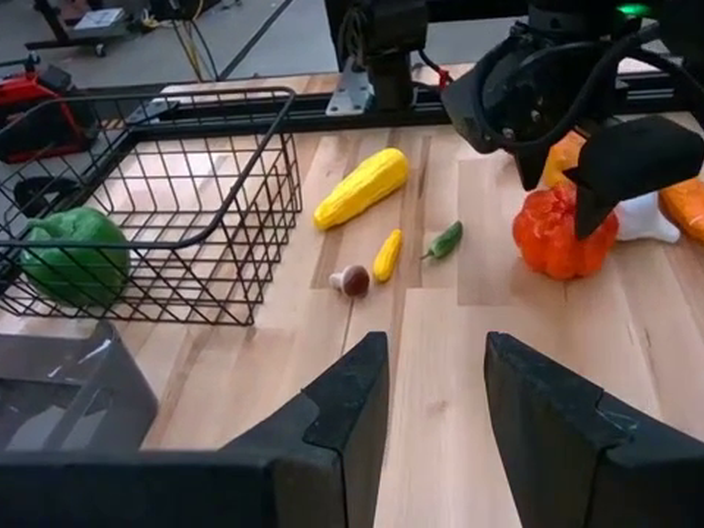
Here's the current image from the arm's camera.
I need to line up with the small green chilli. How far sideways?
Probably 3.6 centimetres right.
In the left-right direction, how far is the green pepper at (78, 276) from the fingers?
Approximately 27.9 centimetres left.
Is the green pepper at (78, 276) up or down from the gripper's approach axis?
Move the gripper down.
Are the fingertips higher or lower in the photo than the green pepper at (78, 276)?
In the photo, the fingertips appear lower than the green pepper at (78, 276).
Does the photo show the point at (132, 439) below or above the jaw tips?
In the photo, the point at (132, 439) is below the jaw tips.
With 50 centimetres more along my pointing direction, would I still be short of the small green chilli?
No.
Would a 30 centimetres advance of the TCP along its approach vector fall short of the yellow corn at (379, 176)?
Yes.
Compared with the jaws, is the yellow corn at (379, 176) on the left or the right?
I'm going with left.
